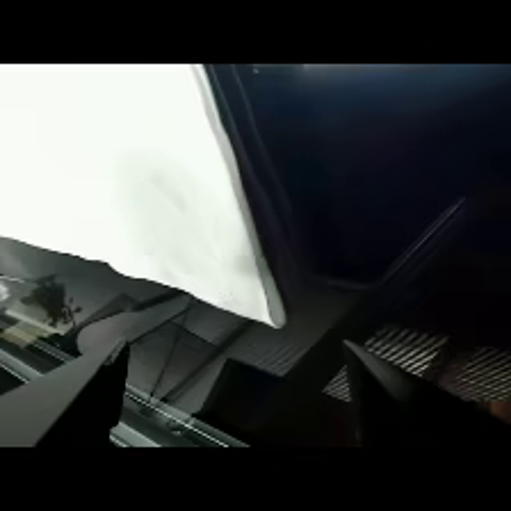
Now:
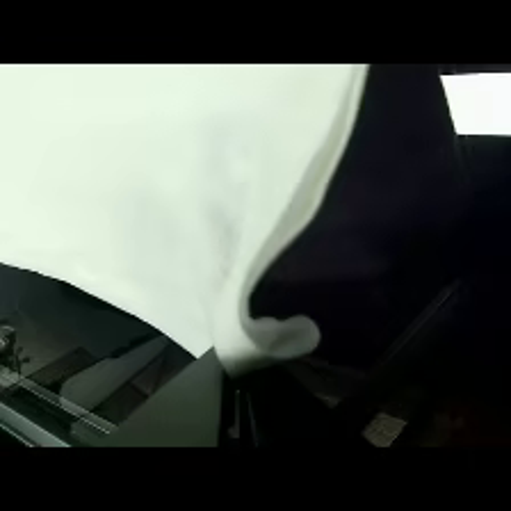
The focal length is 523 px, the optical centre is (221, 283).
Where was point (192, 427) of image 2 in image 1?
on the gripper
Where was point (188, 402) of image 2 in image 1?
on the gripper
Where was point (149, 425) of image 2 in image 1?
on the gripper
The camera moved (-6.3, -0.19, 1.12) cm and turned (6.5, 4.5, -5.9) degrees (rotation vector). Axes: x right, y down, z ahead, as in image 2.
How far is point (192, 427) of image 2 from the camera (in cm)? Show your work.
In image 1: it moves with the camera, so can't triangulate
Depth by eye ≈ 10.6 cm
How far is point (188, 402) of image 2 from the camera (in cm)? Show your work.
In image 1: it moves with the camera, so can't triangulate
Depth by eye ≈ 11.7 cm
